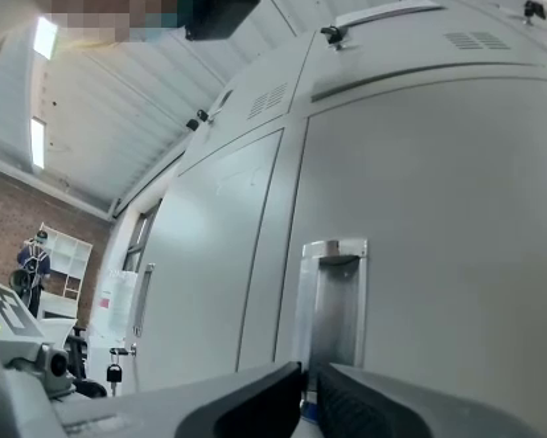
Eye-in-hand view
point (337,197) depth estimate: 13.4 cm
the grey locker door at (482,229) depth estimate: 6.9 cm
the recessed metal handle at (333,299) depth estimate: 10.0 cm
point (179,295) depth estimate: 20.5 cm
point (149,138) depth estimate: 239.1 cm
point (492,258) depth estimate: 6.0 cm
